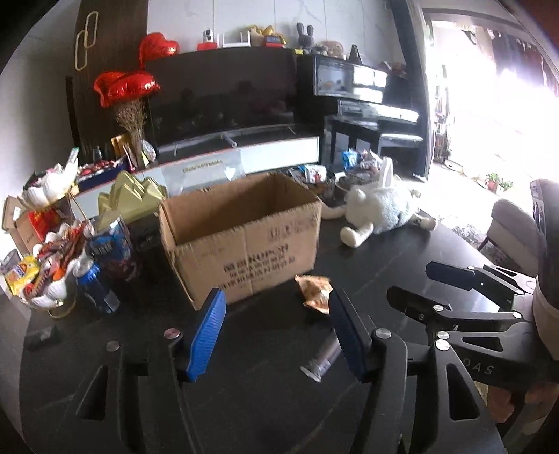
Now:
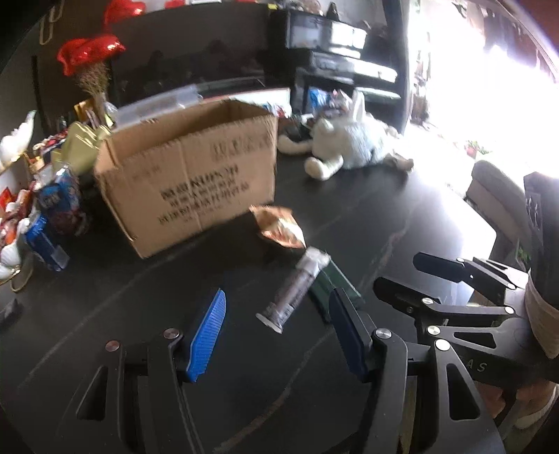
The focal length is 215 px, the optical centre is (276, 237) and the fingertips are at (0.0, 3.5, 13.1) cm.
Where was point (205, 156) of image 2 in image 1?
[262, 238]
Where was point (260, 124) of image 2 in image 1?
[308, 210]
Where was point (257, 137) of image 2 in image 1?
[305, 221]
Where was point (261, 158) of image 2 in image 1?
[307, 237]
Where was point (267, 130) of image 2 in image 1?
[313, 214]
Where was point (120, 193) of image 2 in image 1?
[188, 266]
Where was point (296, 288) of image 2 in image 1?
[333, 347]
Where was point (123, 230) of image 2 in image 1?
[187, 294]
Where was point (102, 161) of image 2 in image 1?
[165, 232]
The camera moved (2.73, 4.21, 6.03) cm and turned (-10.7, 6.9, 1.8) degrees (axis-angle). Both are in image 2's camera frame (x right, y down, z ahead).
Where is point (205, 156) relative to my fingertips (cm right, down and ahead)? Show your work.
Same point in image 1: (262, 238)
Lens distortion: too large to triangulate
Depth by eye: about 22.5 cm
Right of the camera: about -8.2 cm
Down from the camera: about -9.3 cm
Offset = (right, down, depth) - fingertips = (-8.2, -9.3, 22.5) - (0.0, 3.5, 13.1) = (-8.2, -12.8, 9.4) cm
Between the fingers? no
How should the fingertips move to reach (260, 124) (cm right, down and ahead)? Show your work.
Same point in image 1: (308, 210)
Lens distortion: too large to triangulate
Depth by eye: about 23.6 cm
Right of the camera: about -2.0 cm
Down from the camera: about -13.8 cm
Offset = (right, down, depth) - fingertips = (-2.0, -13.8, 23.6) - (0.0, 3.5, 13.1) = (-2.0, -17.3, 10.5) cm
Between the fingers? no
